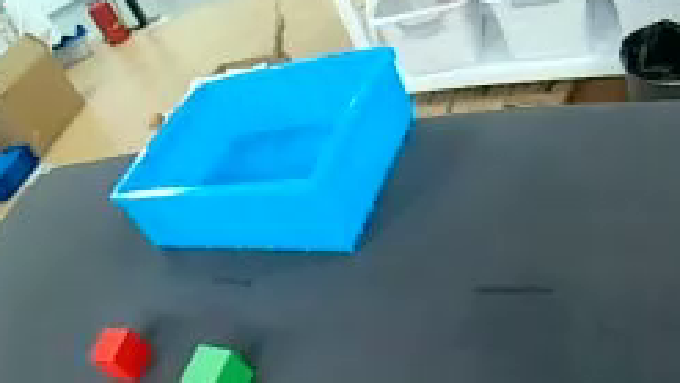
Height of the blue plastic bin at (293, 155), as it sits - 7.4 cm
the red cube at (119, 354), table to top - 2.8 cm
